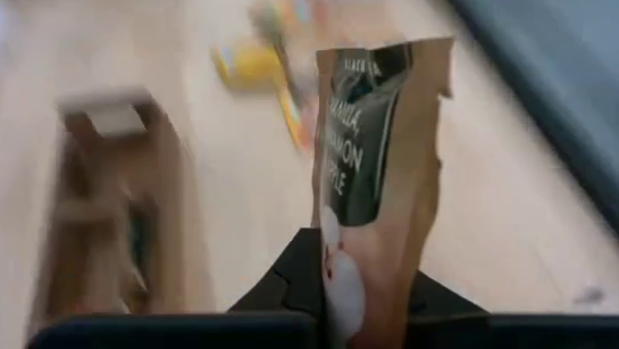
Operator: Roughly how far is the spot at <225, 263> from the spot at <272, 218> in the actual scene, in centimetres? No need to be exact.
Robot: 5 centimeters.
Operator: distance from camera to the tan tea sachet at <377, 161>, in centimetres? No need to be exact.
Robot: 6 centimeters.
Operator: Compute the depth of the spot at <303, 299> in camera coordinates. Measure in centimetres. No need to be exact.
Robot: 6 centimeters.
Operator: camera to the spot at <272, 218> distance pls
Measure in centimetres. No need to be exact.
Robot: 29 centimeters.
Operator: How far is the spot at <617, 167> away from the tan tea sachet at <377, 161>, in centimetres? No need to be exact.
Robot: 33 centimeters.
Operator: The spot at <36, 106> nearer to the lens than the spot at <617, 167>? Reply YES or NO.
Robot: NO.
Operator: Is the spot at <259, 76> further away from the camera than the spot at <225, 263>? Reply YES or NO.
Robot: YES.
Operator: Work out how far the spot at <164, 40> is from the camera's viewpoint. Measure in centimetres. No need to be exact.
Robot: 39 centimeters.
